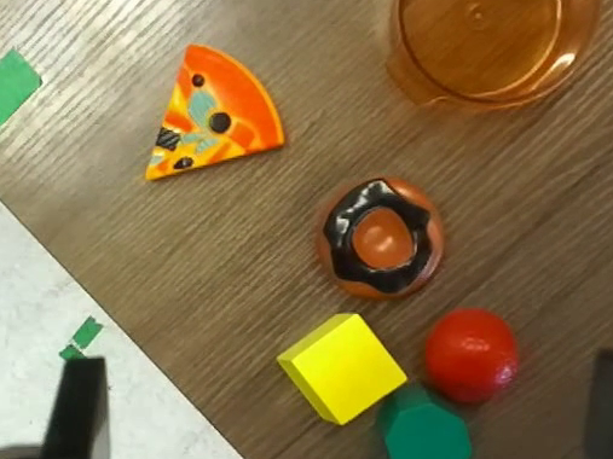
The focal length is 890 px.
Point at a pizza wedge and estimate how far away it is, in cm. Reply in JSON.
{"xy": [219, 116], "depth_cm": 42.2}
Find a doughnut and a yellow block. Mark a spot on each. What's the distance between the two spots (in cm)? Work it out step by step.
Doughnut: pixel (380, 242), depth ≈ 41.5 cm
Yellow block: pixel (342, 369), depth ≈ 42.3 cm
Offset in the image plane ≈ 6.2 cm
Depth offset = 42.3 − 41.5 = 0.8 cm
Total distance = √(offset in the image plane² + depth offset²) = √(6.2² + 0.8²) = 6.3 cm
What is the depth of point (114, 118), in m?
0.444
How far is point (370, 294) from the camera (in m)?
0.424
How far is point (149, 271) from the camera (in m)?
0.452
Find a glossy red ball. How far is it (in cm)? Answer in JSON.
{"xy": [472, 356], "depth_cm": 40.8}
